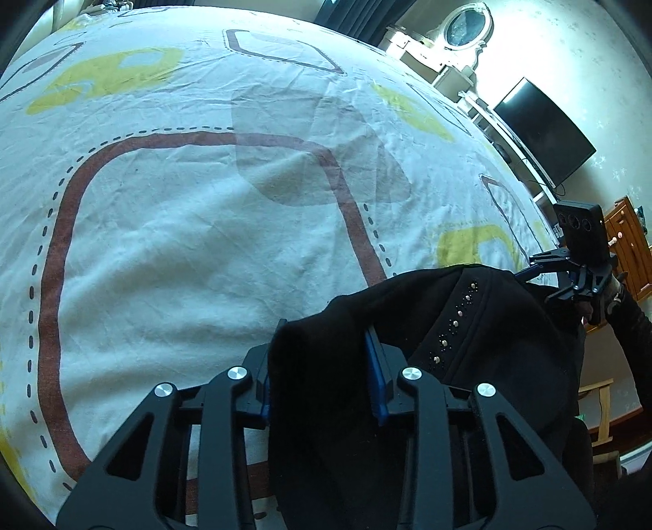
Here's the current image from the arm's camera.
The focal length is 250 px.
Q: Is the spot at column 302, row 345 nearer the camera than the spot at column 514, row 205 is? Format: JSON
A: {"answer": true}
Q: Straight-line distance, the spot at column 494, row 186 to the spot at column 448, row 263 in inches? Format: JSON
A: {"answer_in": 15.1}
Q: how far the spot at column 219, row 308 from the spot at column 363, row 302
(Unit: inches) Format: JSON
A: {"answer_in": 2.7}
